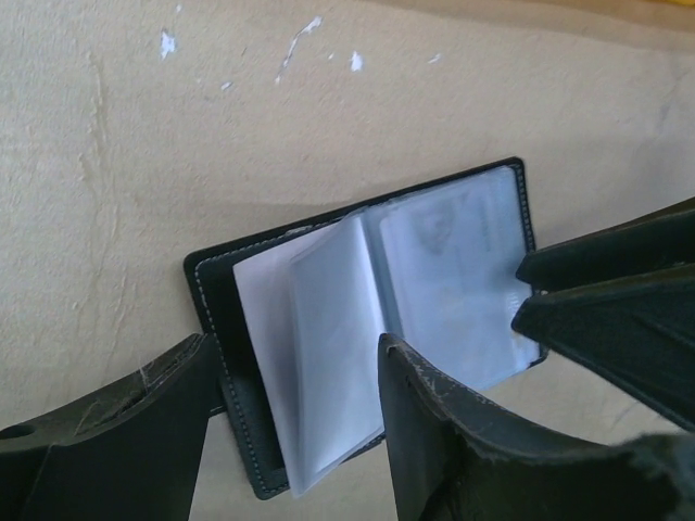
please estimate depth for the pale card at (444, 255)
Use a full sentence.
Along the camera's viewing axis, the pale card at (444, 255) is 7.8in out.

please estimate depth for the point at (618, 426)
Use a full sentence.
Along the camera's viewing axis, the point at (618, 426) is 11.2in out.

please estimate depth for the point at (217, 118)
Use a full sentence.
Along the camera's viewing axis, the point at (217, 118) is 6.4in out.

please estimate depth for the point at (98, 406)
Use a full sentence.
Along the camera's viewing axis, the point at (98, 406) is 3.2in out.

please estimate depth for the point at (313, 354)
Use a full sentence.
Along the camera's viewing axis, the point at (313, 354) is 6.5in out.

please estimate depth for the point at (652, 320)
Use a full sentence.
Along the camera's viewing axis, the point at (652, 320) is 5.8in out.

